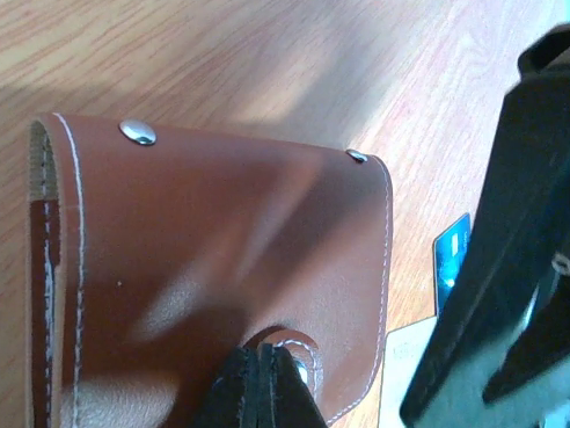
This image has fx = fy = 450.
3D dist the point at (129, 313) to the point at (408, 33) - 160 mm
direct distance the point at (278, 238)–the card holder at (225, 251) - 17 mm
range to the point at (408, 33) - 185 mm
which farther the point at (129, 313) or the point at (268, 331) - the point at (268, 331)
